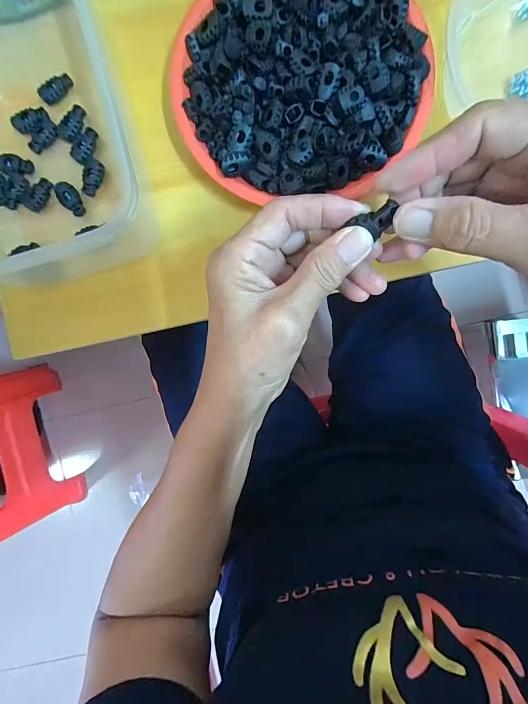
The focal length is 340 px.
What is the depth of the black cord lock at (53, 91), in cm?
27.7
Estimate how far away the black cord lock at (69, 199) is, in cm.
28.2
